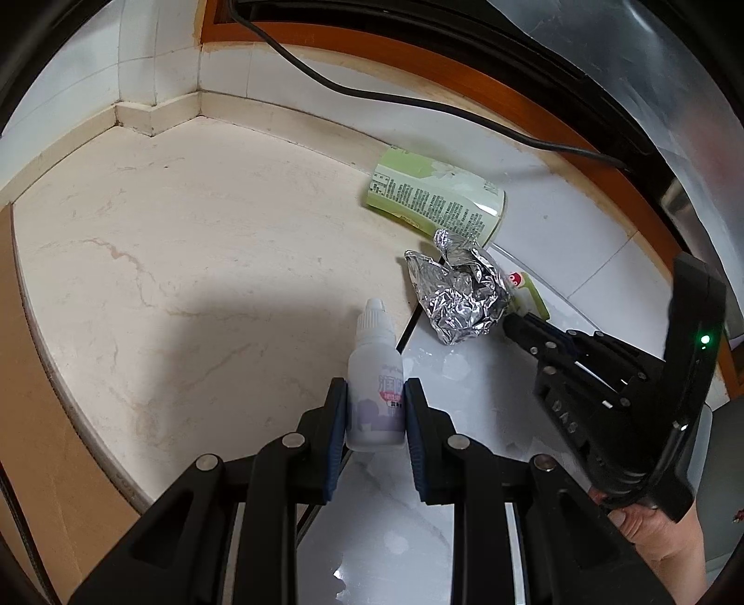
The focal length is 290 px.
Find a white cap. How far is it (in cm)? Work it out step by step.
Position in the image: (373, 324)
Edge pixels: (357, 322), (392, 322)
Apparent size = 392 - 357 = 35 px
Real size ≈ 1.8 cm
Depth = focal length × real size / apparent size = 290 × 1.8 / 35 = 14.9 cm
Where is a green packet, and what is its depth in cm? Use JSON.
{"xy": [432, 194], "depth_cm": 19.4}
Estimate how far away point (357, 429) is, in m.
0.110
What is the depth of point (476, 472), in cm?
6.4
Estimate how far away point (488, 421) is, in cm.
16.5
